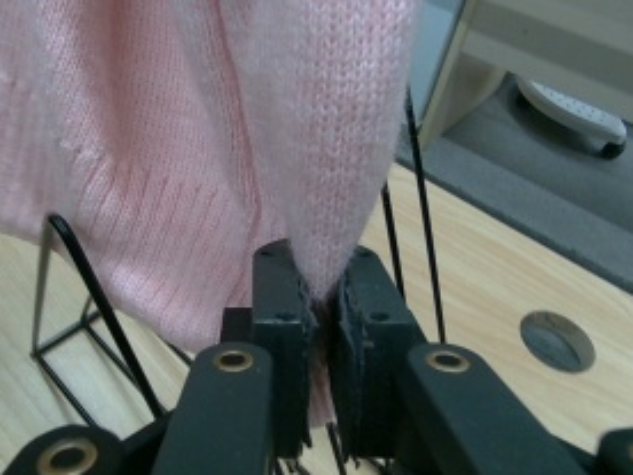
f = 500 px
For this image, is the pink fabric @ (317, 251) less than 6 centimetres away from the camera?
No.
For this image, is pixel (526, 184) less than 230 centimetres away from the camera?
Yes.
For this image, is pixel (150, 304) less than 10 centimetres away from the camera?
No.
For this image, is pixel (413, 251) less than 20 centimetres away from the camera?
No.
For this image, is pixel (452, 19) less than 50 centimetres away from the camera?
No.
For this image, is pixel (338, 129) less than 6 centimetres away from the camera?
No.
Please report the distance between the lens and pixel (363, 49). Round it.
7 centimetres.
How much distance separates the camera from pixel (10, 315)? Round it.
29 centimetres.
